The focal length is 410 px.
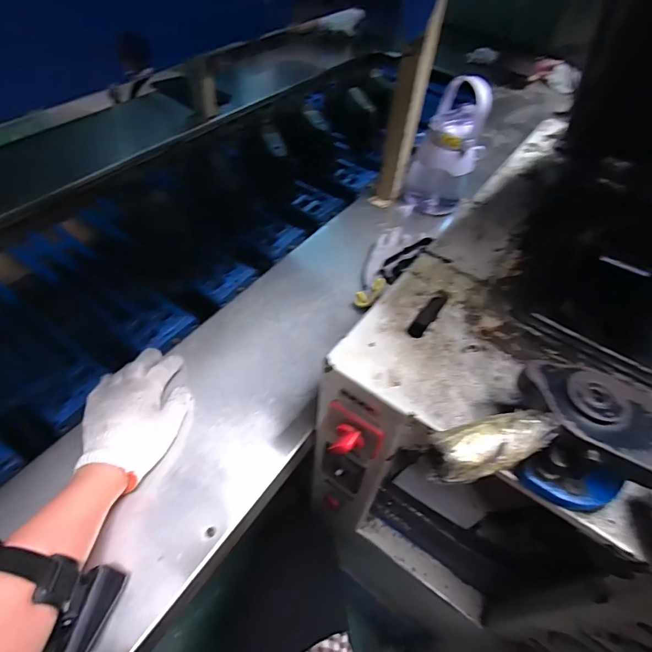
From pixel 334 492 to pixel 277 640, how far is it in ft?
1.18

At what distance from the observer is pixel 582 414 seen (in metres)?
0.29

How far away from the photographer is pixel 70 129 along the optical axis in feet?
3.34

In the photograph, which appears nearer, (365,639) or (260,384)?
(260,384)

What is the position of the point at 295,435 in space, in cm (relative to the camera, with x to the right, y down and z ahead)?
(-3.7, 13.6, 50.6)

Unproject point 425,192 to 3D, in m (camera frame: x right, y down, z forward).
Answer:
(0.196, -0.263, 0.809)

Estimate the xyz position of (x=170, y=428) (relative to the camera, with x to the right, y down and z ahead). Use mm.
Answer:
(-180, 118, 475)

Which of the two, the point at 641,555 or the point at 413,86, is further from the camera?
the point at 413,86

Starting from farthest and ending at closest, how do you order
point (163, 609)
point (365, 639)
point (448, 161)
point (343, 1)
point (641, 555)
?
1. point (365, 639)
2. point (448, 161)
3. point (343, 1)
4. point (163, 609)
5. point (641, 555)

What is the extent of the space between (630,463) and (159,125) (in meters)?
1.18

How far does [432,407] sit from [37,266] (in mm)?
715

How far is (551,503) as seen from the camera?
315 millimetres

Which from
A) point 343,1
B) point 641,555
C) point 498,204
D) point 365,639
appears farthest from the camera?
point 365,639

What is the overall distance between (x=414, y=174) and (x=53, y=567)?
78.4cm

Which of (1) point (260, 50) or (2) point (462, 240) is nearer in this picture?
(2) point (462, 240)

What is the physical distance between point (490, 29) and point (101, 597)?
1.79 meters

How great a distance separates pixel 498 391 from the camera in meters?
0.38

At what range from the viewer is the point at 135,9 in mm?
768

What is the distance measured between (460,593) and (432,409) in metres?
0.41

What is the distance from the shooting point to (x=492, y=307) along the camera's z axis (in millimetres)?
446

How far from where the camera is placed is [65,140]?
1010mm

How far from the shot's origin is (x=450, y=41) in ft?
5.08

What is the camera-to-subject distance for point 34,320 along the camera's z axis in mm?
632
